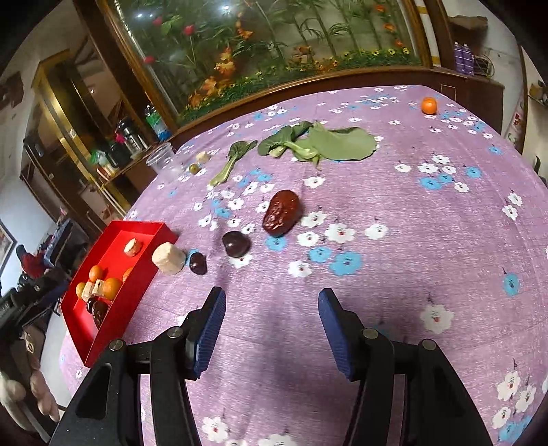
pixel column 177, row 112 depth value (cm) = 124.6
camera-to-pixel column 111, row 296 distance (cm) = 22.8
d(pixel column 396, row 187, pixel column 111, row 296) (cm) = 39.1
